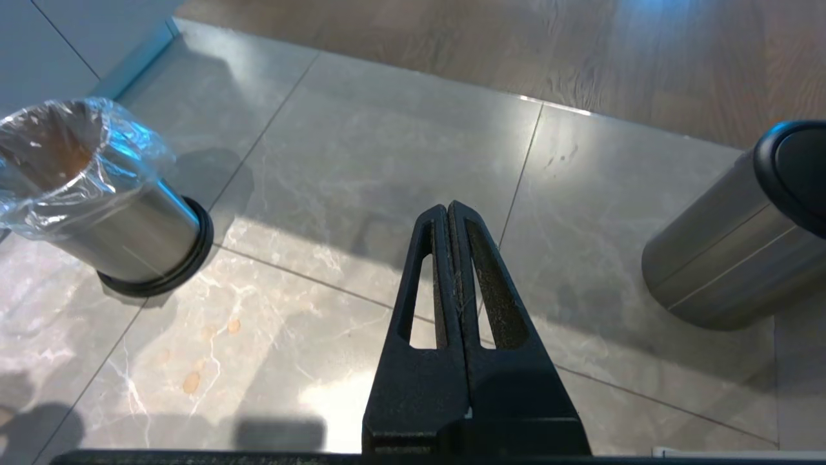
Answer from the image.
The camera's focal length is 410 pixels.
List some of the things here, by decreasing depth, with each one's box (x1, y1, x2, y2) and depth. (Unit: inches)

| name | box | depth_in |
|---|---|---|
| clear plastic bag | [0, 98, 175, 241] | 26.8 |
| silver trash can | [0, 98, 213, 296] | 21.5 |
| silver trash can | [641, 121, 826, 330] | 21.5 |

